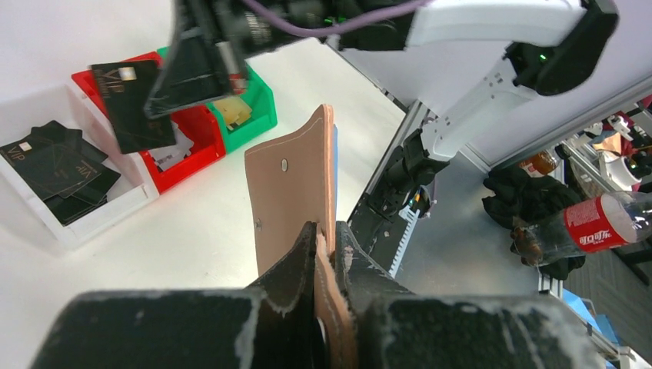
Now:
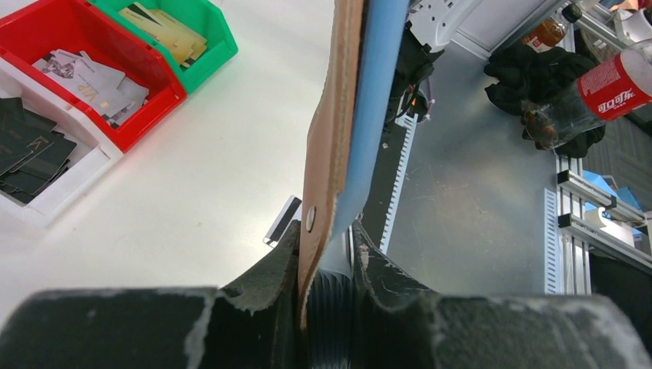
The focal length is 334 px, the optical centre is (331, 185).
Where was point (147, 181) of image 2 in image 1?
[171, 223]
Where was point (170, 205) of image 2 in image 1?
[185, 250]
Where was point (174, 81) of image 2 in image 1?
[218, 140]
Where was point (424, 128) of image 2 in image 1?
[423, 224]
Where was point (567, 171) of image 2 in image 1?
[547, 291]
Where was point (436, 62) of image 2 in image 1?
[445, 169]
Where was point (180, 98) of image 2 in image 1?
[219, 155]
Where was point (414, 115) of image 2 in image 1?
[416, 211]
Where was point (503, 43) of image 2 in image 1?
[503, 162]
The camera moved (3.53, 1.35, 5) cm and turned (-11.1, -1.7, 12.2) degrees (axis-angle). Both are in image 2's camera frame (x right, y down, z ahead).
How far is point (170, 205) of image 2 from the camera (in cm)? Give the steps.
In image 1: (185, 250)
Lens distortion: small
Corrected for the turn = (185, 250) rotated by (11.1, 1.7, -12.2) degrees = (210, 212)
Shift in x = 210 - 170 = 40 px
Pixels from centre = 210 - 331 = -121 px
Depth = (focal length × move right - pixels from centre × move ahead) / shift = (334 × 3.53 - (-121) × 5) / 40 = (1179.02 - (-605)) / 40 = 1784.02 / 40 = 44.6 cm
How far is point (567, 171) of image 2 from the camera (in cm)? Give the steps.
In image 1: (547, 291)
Lens distortion: small
Corrected for the turn = (547, 291) rotated by (11.1, 1.7, -12.2) degrees = (566, 177)
Shift in y = 177 - 171 = 6 px, too small to triangulate
Estimated depth ≈ 75.2 cm
